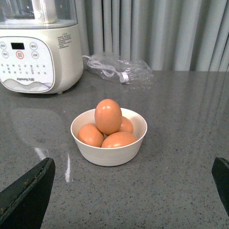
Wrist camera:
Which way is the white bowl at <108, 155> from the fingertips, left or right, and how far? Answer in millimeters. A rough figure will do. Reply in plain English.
Approximately 16 millimetres to the left.
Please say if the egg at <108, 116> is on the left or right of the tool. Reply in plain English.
Going by the photo, left.
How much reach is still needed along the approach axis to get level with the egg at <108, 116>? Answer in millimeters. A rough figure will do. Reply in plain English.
172 millimetres or so.
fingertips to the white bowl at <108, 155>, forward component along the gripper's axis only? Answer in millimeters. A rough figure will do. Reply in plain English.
131 millimetres in the pointing direction.
